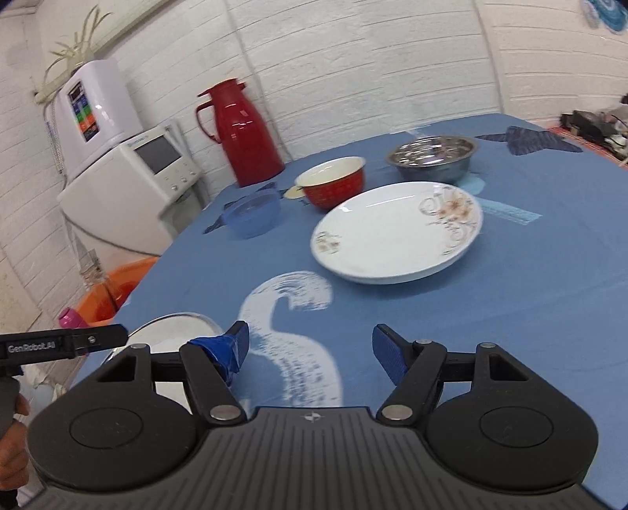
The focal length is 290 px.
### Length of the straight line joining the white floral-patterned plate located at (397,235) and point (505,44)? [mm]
783

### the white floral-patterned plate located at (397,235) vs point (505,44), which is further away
point (505,44)

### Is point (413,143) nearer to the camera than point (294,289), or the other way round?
point (294,289)

